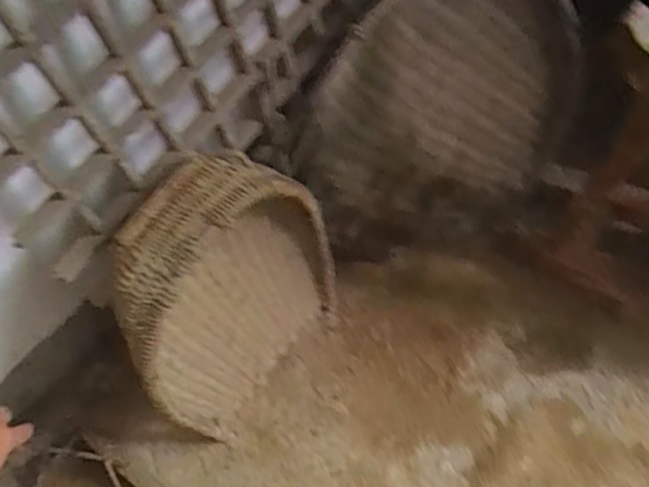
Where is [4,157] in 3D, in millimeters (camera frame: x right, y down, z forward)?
(-387, -104, 746)

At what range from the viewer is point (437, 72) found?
1.37 meters

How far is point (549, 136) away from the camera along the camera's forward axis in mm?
1539

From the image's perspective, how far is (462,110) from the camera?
4.810 feet

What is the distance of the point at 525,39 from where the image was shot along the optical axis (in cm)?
138.6

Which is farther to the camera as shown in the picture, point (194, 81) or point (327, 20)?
point (327, 20)

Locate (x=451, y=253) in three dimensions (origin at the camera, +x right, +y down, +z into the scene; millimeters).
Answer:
(304, 24, 1513)

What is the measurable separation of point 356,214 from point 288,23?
52.9 centimetres

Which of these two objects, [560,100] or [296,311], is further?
[560,100]

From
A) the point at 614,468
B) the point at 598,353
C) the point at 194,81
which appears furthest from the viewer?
the point at 598,353

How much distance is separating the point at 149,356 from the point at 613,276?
102.6 cm

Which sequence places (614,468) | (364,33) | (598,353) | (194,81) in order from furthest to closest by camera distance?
(598,353) > (614,468) > (364,33) > (194,81)

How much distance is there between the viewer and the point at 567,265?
56.85 inches

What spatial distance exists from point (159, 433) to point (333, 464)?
386mm

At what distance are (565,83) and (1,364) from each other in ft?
4.37

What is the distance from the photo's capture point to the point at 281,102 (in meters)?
1.18

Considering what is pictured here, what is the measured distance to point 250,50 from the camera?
1.06m

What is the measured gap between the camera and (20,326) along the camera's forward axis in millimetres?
1139

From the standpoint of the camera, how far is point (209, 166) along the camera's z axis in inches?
37.37

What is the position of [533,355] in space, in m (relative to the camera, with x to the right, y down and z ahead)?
(0.478, 0.256, 1.451)

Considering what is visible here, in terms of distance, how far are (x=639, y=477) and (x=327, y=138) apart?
0.93 metres

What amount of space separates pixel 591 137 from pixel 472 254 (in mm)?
387

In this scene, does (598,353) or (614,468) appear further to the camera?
(598,353)
